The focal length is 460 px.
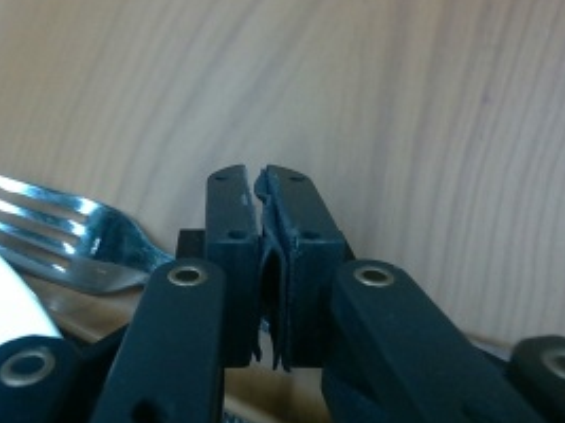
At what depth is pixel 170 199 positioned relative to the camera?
0.396ft

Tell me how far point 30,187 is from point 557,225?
0.135 metres

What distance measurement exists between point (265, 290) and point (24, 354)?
0.141 ft

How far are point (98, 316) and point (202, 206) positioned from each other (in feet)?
0.127

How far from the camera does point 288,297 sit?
8.0 cm

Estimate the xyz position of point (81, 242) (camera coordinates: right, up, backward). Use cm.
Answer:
(-5.5, -0.8, -12.0)

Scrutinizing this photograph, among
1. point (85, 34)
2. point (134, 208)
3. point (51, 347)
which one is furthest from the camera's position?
point (85, 34)

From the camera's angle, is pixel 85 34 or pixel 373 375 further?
pixel 85 34

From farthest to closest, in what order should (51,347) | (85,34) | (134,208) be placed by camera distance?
(85,34)
(134,208)
(51,347)

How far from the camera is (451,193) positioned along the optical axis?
0.110 meters

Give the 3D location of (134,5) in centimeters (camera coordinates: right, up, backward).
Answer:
(-4.7, 6.6, -14.3)

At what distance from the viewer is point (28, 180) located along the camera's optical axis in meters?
0.131

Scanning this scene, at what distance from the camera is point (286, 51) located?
0.128 m

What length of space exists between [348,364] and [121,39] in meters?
0.120

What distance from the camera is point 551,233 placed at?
10.4 centimetres

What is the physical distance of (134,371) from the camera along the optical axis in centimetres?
5.4

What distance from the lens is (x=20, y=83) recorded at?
0.468 feet

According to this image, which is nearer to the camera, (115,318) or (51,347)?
(51,347)

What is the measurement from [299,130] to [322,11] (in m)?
0.036

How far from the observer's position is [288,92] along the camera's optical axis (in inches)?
4.90

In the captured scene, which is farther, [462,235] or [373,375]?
[462,235]

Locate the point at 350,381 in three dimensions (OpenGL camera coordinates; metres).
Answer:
(0.010, -0.026, -0.071)

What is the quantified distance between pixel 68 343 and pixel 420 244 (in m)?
0.077
